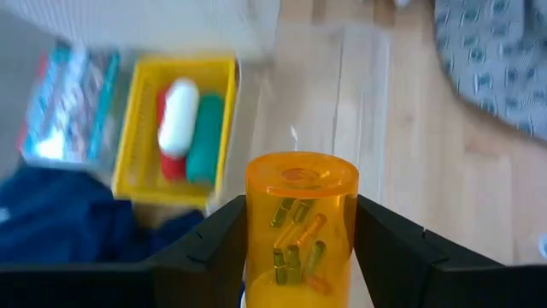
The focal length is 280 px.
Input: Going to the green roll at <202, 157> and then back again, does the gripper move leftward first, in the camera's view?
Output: yes
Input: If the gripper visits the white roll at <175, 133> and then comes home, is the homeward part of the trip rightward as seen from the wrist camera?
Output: yes
